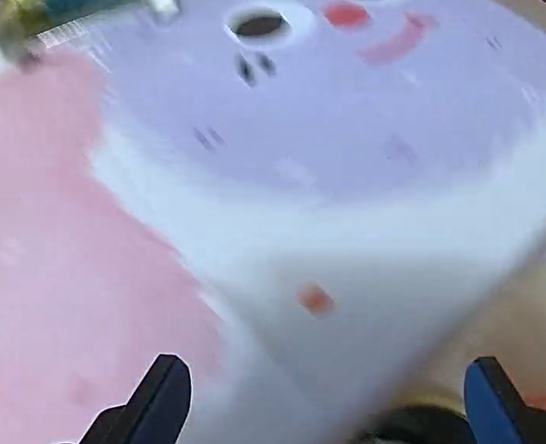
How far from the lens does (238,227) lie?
245 millimetres

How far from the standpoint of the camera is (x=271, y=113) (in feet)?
0.942

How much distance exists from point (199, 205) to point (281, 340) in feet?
0.284

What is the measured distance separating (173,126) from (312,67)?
3.99 inches

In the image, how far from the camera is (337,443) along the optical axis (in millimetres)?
195

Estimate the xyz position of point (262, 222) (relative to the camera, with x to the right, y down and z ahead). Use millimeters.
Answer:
(-5, 0, 246)

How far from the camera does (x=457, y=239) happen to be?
0.773 ft

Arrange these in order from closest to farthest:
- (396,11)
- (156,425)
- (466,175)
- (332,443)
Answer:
(156,425) < (332,443) < (466,175) < (396,11)

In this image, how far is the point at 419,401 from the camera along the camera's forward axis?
0.586 metres

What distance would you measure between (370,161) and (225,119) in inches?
3.62

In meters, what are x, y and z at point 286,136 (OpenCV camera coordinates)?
(0.007, -0.050, 0.277)

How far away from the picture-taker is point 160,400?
0.320 ft

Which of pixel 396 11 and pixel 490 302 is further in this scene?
pixel 396 11

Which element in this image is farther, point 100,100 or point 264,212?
point 100,100

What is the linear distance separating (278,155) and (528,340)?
2.786 ft

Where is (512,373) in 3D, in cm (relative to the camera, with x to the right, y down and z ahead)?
(47.7, 30.7, 83.5)

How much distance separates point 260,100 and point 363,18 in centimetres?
12.0

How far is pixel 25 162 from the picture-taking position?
0.279 m

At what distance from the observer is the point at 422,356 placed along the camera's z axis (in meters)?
0.208

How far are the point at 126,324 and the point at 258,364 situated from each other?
6.7 cm

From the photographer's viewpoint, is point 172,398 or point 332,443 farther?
point 332,443

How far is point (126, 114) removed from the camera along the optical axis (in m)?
0.294

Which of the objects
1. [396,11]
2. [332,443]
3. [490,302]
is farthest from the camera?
[396,11]
